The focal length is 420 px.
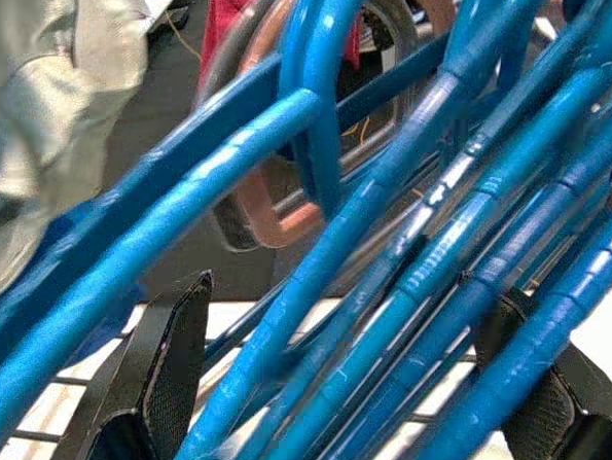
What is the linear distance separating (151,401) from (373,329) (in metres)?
0.051

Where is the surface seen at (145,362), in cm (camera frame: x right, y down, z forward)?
(-2.9, 2.4, 7.5)

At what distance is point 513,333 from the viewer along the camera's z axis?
0.284ft

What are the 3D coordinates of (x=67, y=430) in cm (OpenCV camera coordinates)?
(-3.7, 3.1, 6.5)

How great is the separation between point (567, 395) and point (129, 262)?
82 mm

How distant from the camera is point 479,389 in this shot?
0.074m

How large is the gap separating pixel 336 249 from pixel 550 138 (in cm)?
5.0

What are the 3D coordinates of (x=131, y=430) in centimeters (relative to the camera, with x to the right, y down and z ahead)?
(-2.8, 3.2, 6.7)

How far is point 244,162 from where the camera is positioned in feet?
0.288

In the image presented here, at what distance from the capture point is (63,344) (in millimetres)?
75

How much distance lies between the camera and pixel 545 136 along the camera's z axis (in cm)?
8.5

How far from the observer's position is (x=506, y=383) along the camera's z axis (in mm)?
72

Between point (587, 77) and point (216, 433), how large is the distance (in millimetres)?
100

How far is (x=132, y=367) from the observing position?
74 millimetres

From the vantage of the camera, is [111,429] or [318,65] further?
[318,65]

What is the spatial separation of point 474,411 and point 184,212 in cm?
6.4

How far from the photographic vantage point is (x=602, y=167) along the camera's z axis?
8.7 cm

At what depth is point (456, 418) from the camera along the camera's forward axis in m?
0.073

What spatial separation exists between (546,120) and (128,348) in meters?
0.094
